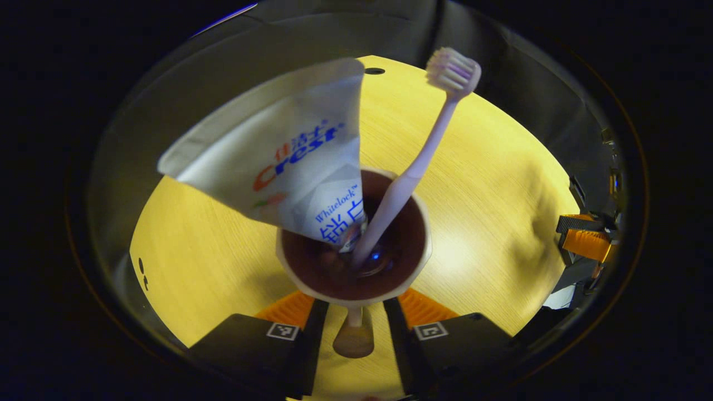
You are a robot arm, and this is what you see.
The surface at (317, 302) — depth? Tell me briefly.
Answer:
Approximately 10.0 centimetres.
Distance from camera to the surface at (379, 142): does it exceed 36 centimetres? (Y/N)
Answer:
N
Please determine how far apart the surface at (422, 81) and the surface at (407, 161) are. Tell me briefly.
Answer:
roughly 27.5 centimetres
